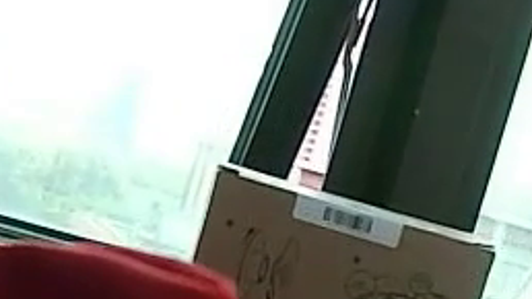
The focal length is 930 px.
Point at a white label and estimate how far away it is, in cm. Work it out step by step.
Location: (363, 223)
Edge pixels: (296, 204), (400, 236)
Size in the image = sqrt((400 - 296)^2 + (236 - 204)^2) = 109 px
Real size ≈ 6.7 cm
Distance = focal length * real size / size in the image = 930 * 6.7 / 109 = 57.2 cm
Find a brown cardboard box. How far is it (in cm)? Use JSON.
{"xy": [359, 295], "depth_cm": 56.5}
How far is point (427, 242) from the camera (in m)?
0.569
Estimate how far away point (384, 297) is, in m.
0.568
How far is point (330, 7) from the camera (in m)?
0.859
